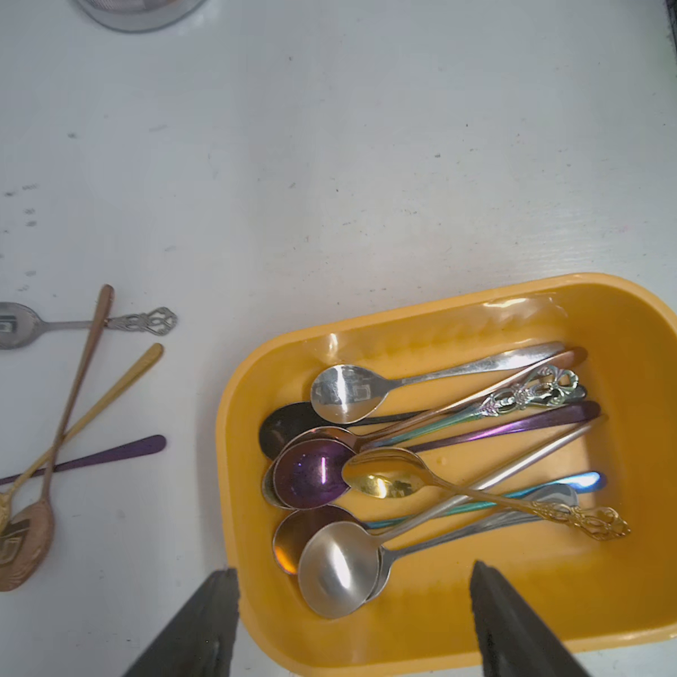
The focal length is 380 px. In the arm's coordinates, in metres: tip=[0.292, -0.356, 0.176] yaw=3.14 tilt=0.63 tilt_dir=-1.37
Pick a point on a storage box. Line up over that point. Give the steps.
Storage box: at (676, 328)
Going straight down, the gripper lands at: (359, 481)
Gap right in the image ≈ 0.155 m
Gap up in the image ≈ 0.075 m
Image right, in the arm's axes = (cos(yaw), sin(yaw)) = (cos(3.14), sin(3.14)) = (-1.000, 0.002)
Image up, in the arm's axes = (-sin(yaw), cos(yaw)) = (-0.002, -1.000)
Move = gap right × image right + gap up × image up = 0.155 × (-1.000, 0.002) + 0.075 × (-0.002, -1.000) = (-0.155, -0.075) m
Goal = tip + move = (0.292, -0.356) + (-0.155, -0.075) = (0.137, -0.431) m
Length of the move = √((-0.155)² + (-0.075)²) = 0.172 m
Lined up already (within 0.02 m)? 0.172 ≥ 0.02, so no
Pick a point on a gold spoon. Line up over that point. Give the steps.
Gold spoon: at (387, 483)
Going straight down, the gripper lands at: (359, 481)
Gap right in the image ≈ 0.017 m
Gap up in the image ≈ -0.001 m
Image right, in the arm's axes = (cos(yaw), sin(yaw)) = (cos(3.14), sin(3.14)) = (-1.000, 0.002)
Image up, in the arm's axes = (-sin(yaw), cos(yaw)) = (-0.002, -1.000)
Move = gap right × image right + gap up × image up = 0.017 × (-1.000, 0.002) + (-0.001) × (-0.002, -1.000) = (-0.017, 0.001) m
Goal = tip + move = (0.292, -0.356) + (-0.017, 0.001) = (0.275, -0.355) m
Length of the move = √((-0.017)² + 0.001²) = 0.017 m
Lined up already (within 0.02 m)? 0.017 < 0.02, so yes
